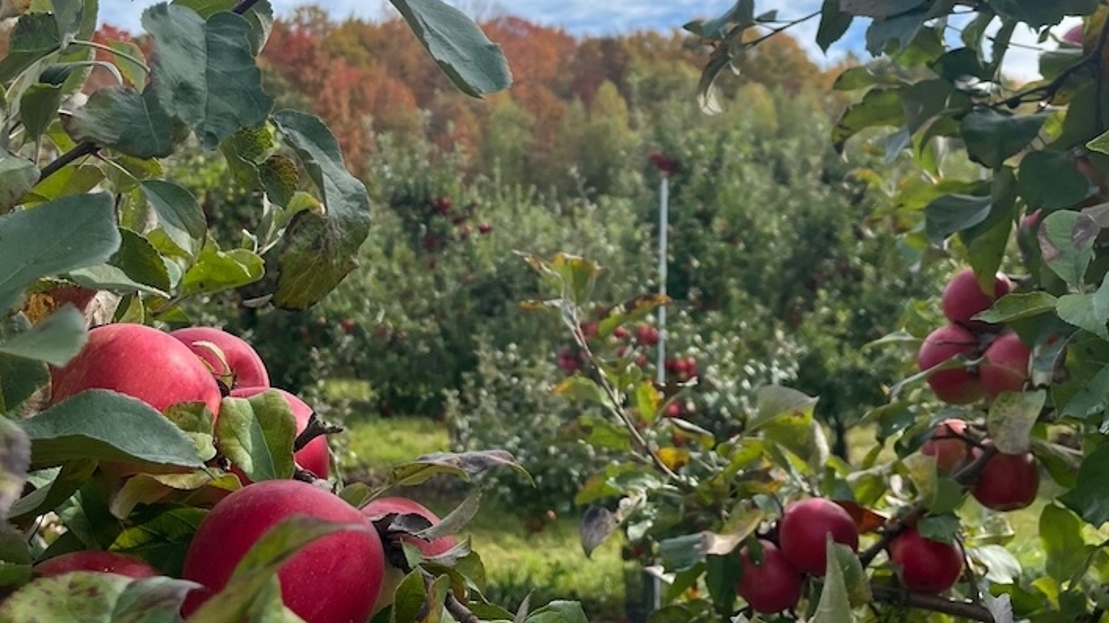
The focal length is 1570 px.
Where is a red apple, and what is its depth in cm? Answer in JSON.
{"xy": [306, 575], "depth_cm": 58.3}
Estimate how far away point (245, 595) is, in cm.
43.6
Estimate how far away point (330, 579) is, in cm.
58.9
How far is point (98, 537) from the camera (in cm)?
61.1
